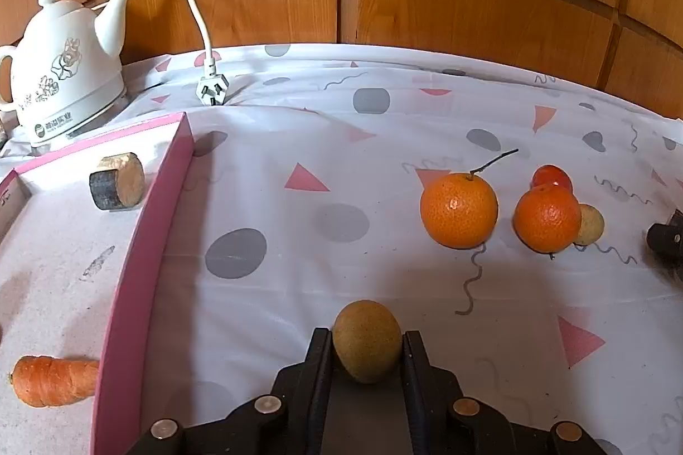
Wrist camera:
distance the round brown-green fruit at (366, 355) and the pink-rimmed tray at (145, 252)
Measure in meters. I'd say 0.098 m.
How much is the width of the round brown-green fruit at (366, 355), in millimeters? That'd be about 23 mm.
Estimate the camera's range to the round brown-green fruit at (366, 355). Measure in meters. Roughly 0.104 m.
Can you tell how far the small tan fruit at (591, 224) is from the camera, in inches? Roughly 6.6 in.
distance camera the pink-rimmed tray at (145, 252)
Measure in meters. The pink-rimmed tray at (145, 252) sits about 0.121 m away.
